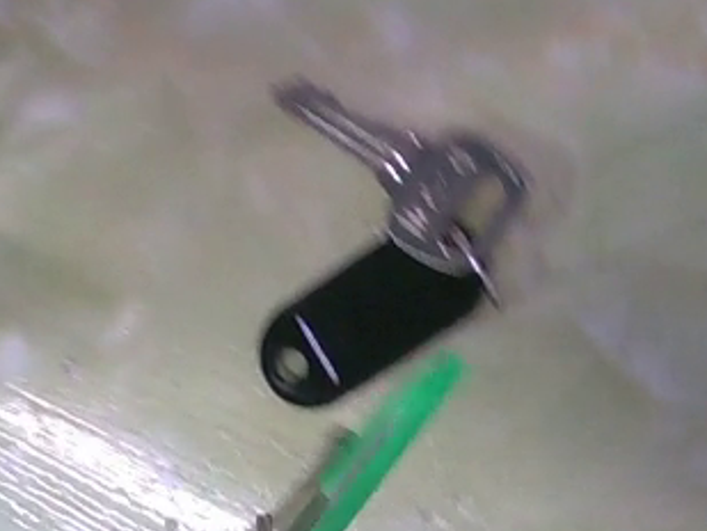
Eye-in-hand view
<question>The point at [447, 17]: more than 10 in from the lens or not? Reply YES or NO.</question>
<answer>NO</answer>
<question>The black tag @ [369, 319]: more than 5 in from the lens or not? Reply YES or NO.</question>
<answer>YES</answer>
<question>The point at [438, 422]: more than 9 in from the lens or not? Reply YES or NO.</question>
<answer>NO</answer>
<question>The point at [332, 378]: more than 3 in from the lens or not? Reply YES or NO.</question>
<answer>YES</answer>
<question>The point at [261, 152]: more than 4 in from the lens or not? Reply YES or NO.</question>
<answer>YES</answer>
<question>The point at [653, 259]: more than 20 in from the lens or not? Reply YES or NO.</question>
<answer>NO</answer>
